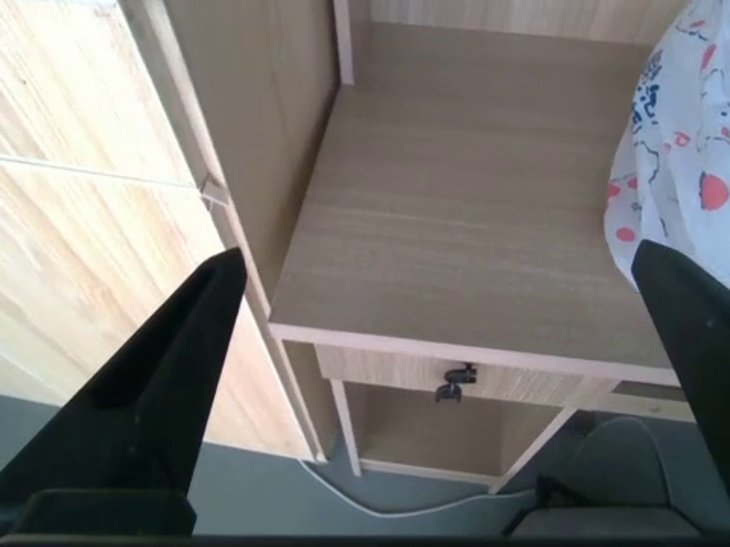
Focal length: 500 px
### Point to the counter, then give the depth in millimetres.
(x=437, y=198), 476 millimeters

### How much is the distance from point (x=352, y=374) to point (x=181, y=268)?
~190 millimeters.

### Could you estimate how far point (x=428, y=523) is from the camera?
~924 millimeters.

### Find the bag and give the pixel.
(x=727, y=183)

